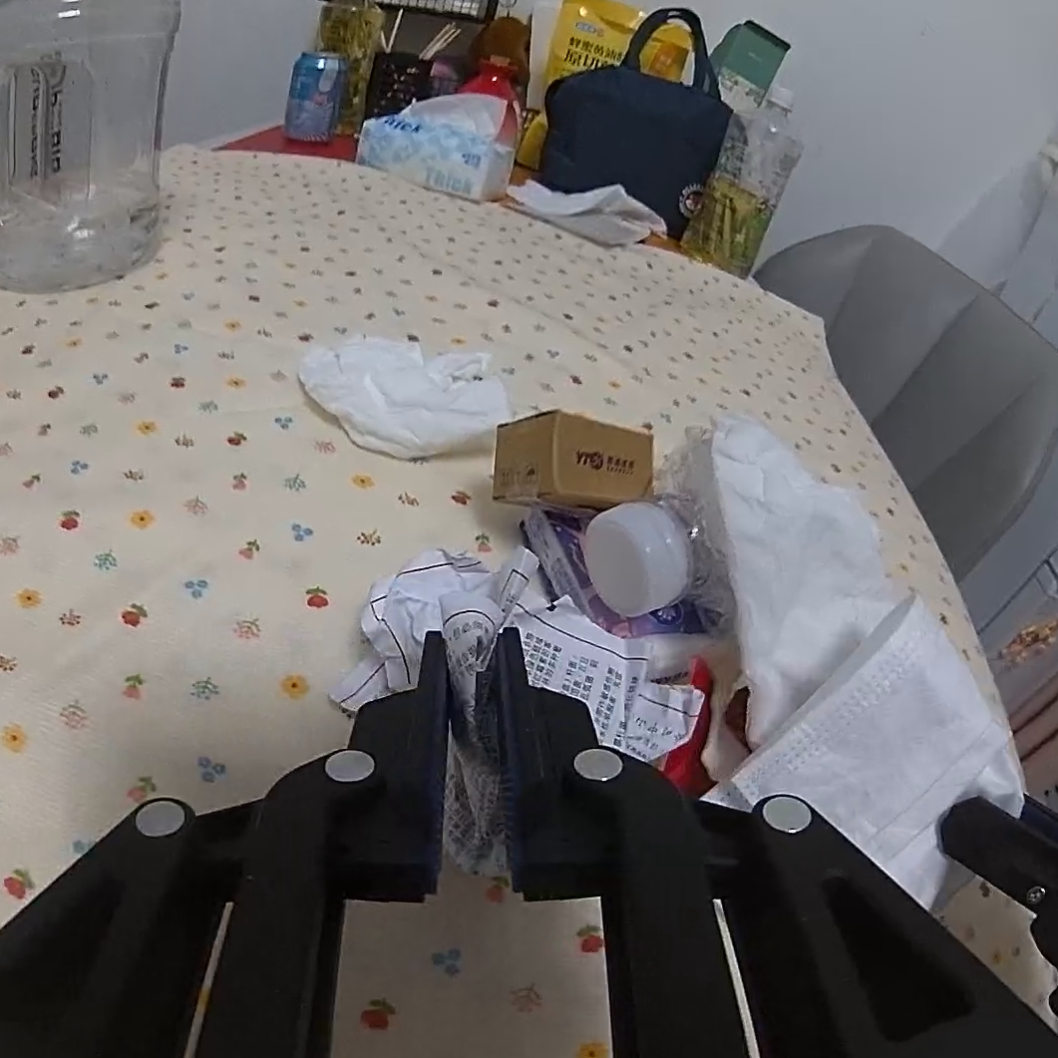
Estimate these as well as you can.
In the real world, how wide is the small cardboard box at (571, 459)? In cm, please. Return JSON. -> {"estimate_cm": 2.9}
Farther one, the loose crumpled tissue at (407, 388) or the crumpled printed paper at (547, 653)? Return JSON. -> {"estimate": "loose crumpled tissue"}
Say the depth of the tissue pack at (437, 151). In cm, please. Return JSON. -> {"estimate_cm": 51.0}
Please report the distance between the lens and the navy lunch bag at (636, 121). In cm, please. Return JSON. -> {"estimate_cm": 58.4}
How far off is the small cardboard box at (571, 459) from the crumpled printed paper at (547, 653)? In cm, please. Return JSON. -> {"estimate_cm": 6.5}
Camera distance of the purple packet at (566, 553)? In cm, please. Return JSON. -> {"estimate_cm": 19.6}
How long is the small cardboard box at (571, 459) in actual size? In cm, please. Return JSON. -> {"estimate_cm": 5.4}
